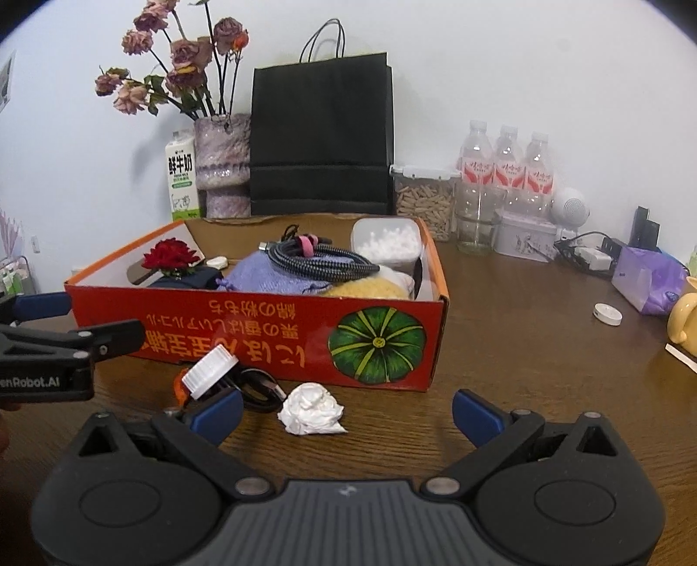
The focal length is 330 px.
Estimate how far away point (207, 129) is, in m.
0.500
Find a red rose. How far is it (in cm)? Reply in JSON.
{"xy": [168, 257], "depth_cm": 28.4}
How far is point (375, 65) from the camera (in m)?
0.404
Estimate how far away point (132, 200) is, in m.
0.755
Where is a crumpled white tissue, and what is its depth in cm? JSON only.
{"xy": [312, 409], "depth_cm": 18.0}
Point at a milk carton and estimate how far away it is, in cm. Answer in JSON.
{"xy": [181, 179], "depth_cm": 58.9}
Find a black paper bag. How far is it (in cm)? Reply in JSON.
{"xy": [320, 135], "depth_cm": 48.9}
